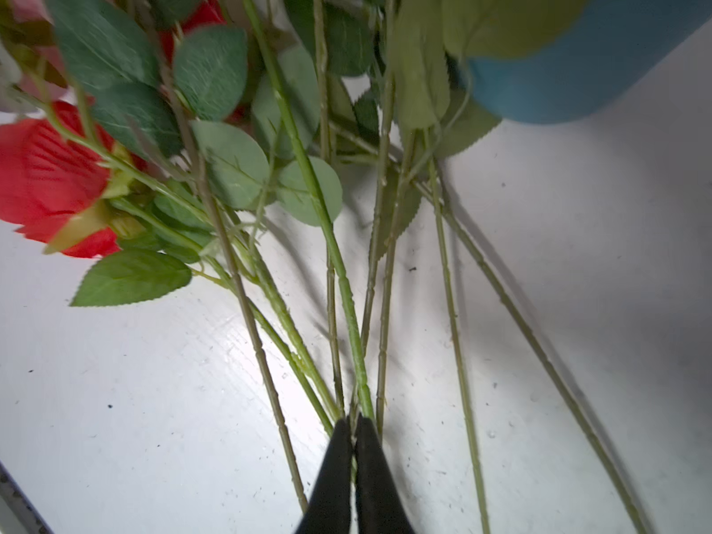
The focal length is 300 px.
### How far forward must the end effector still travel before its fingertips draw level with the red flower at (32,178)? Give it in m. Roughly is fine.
0.09

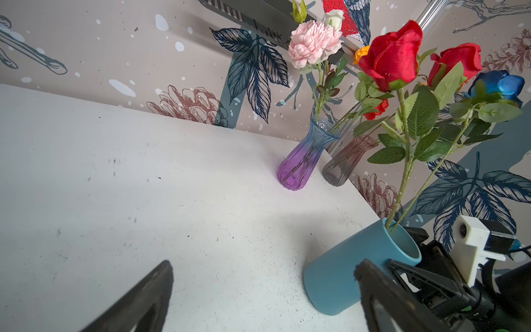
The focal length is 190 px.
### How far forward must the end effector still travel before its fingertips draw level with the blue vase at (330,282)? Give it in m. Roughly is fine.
0.16

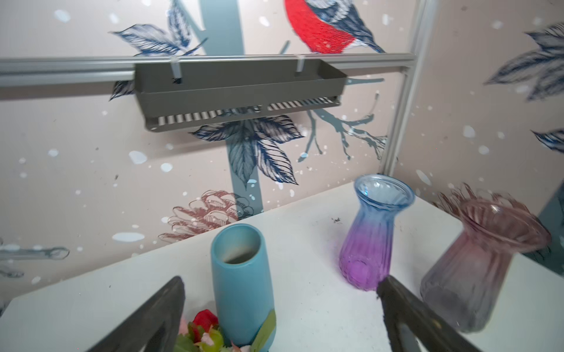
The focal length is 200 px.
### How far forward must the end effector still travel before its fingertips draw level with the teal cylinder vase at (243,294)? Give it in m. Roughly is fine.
0.10

